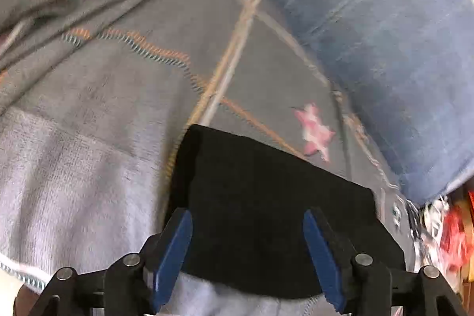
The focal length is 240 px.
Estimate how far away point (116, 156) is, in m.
0.146
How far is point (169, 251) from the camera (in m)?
0.079
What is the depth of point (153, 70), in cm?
18.1
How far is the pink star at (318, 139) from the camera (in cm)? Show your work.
True span ≈ 8.2 cm
Edges: (310, 103), (323, 160)
Span in pixels = √((323 - 310)² + (160 - 103)²) = 58 px
Distance = focal length × true span / span in pixels = 240 × 8.2 / 58 = 33.9 cm
